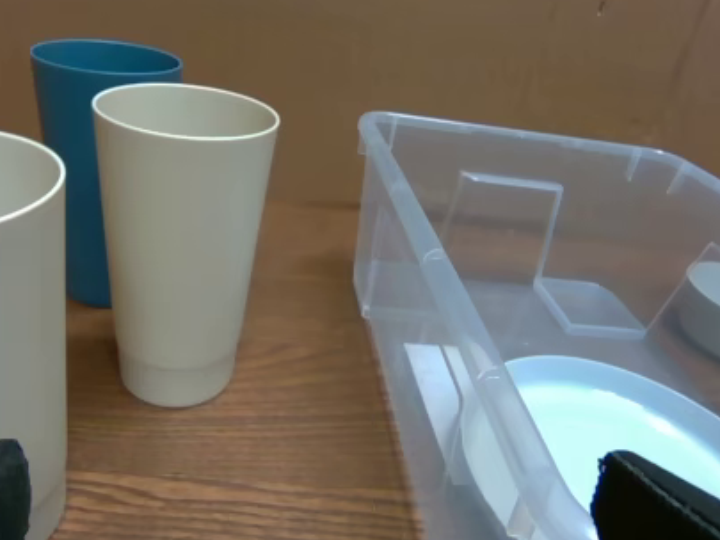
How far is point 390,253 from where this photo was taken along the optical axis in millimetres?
362

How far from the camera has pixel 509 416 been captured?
19.0cm

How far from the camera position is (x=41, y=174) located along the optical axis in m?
0.199

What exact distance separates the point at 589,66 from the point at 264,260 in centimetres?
37.1

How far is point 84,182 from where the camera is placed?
13.16 inches

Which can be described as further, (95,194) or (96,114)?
(95,194)

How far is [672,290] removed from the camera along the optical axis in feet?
1.602

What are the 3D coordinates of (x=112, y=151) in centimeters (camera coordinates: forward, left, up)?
(24.9, 11.0, 5.3)

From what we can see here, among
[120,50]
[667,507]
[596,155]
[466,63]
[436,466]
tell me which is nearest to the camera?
[667,507]

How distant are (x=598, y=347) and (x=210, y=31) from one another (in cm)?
43.4

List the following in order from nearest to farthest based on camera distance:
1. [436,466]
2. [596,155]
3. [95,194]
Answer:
[436,466]
[95,194]
[596,155]

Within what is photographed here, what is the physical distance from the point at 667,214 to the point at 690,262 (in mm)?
47

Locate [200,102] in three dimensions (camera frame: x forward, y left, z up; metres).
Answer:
(0.313, 0.089, 0.093)

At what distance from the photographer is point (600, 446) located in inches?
13.73

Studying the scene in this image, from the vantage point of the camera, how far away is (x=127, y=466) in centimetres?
28.7

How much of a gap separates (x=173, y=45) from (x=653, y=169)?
438 millimetres

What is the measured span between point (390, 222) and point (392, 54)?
10.91 inches

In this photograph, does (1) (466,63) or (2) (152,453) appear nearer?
(2) (152,453)

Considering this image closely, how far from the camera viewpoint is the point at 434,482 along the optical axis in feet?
0.926

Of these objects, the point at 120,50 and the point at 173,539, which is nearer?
the point at 173,539

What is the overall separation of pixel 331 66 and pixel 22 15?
11.25 inches

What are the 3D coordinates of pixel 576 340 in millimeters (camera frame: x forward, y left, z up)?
(473, -172, -56)

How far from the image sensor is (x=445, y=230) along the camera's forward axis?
0.502 meters
